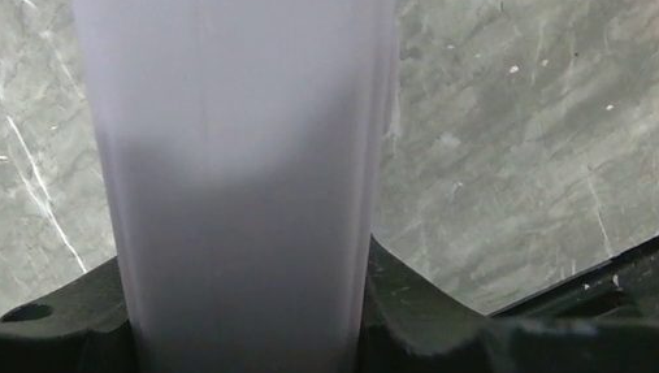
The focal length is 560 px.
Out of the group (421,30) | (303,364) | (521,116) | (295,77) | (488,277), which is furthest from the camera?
(488,277)

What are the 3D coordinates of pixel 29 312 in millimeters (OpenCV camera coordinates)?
(-41, 17, 75)

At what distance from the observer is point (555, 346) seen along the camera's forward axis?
0.113ft

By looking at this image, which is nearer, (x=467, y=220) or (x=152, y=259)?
(x=152, y=259)

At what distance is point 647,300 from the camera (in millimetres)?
284

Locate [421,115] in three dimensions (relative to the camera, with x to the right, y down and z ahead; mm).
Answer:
(33, -26, 205)

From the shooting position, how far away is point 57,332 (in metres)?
0.06

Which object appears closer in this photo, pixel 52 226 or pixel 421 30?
pixel 421 30

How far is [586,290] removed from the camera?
27.5 centimetres

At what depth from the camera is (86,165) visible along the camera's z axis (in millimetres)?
198

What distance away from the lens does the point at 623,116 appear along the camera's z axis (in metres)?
0.22

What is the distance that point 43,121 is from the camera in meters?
0.18

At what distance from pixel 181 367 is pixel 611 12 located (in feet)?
0.60

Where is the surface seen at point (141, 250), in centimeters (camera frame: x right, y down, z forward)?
(-2.1, 0.7, 6.2)

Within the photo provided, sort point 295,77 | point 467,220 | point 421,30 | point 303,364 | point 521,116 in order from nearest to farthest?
1. point 295,77
2. point 303,364
3. point 421,30
4. point 521,116
5. point 467,220

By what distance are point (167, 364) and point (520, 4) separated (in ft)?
0.53

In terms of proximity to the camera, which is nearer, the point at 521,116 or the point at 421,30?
the point at 421,30

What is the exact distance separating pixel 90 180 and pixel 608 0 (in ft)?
0.63

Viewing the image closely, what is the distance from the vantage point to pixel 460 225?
0.24 m

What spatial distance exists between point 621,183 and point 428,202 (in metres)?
0.08

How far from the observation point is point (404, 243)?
0.24 meters

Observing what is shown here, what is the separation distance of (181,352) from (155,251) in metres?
0.02
